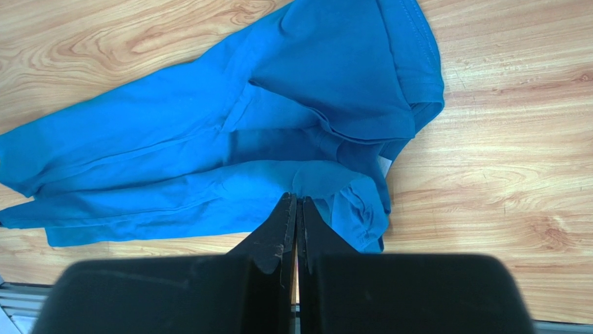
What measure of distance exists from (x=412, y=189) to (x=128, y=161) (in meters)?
0.345

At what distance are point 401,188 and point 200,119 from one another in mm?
224

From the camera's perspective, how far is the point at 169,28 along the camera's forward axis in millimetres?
314

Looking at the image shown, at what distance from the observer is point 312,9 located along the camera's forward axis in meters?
0.252

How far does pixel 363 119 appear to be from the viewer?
0.278 m

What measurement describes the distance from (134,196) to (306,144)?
247 mm

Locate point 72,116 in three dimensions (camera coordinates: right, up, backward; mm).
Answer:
(-284, 64, -398)

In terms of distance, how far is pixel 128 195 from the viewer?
41.2 centimetres

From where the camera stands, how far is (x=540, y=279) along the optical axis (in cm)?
31.5

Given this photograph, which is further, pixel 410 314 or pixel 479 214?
pixel 479 214

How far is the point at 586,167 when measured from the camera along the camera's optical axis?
25.9cm

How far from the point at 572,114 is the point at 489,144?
2.41 inches

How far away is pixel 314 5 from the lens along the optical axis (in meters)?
0.250

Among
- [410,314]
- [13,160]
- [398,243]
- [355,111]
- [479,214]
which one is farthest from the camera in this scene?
[13,160]

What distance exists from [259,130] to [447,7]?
0.647ft

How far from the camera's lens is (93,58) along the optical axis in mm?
357

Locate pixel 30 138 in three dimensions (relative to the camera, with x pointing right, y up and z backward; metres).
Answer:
(-0.369, 0.039, -0.434)

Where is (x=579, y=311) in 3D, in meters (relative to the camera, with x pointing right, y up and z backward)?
(0.288, -0.147, -0.317)

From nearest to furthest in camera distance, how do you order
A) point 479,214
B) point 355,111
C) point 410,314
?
1. point 410,314
2. point 355,111
3. point 479,214

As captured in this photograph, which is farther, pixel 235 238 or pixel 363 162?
pixel 235 238

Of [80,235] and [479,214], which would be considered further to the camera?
[80,235]

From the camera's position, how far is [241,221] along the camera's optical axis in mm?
383

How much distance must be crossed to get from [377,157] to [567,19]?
0.169 meters
